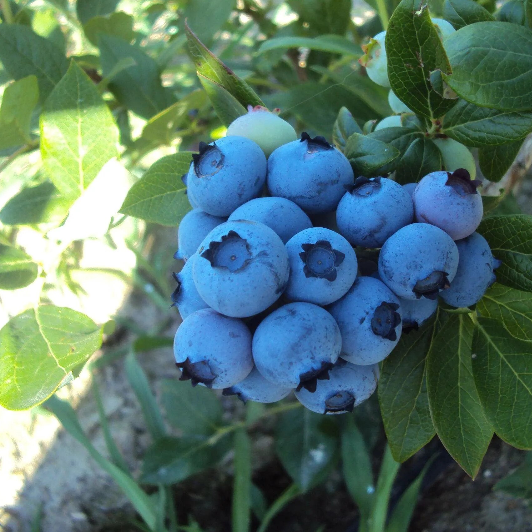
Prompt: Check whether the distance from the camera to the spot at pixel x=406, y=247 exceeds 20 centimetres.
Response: nope

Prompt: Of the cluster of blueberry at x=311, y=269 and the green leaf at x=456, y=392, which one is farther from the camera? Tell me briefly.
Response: The green leaf is the more distant one.

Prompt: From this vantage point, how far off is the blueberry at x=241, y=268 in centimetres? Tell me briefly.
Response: I'd say 10.7 centimetres.

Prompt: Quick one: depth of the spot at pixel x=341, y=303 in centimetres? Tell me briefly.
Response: That's 11.8 centimetres.

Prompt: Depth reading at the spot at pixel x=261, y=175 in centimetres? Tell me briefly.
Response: 12.7 centimetres, roughly.

